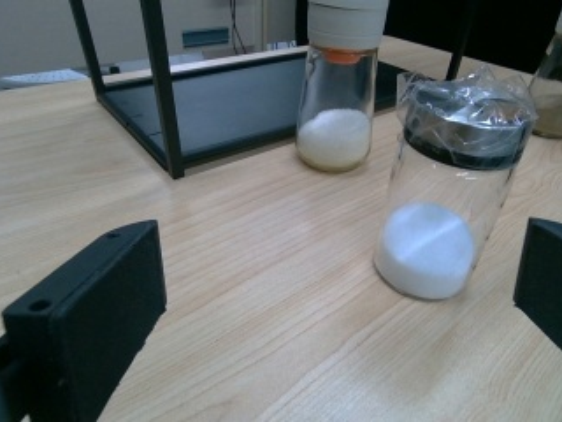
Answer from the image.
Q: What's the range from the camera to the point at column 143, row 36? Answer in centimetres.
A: About 151.6 centimetres.
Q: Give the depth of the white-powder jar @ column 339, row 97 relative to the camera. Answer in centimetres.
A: About 28.7 centimetres.
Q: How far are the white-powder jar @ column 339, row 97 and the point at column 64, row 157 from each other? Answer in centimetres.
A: About 23.6 centimetres.
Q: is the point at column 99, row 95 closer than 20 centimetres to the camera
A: No.
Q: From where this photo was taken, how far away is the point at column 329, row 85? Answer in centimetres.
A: About 28.4 centimetres.
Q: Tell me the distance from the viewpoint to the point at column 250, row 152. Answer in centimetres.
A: About 35.2 centimetres.
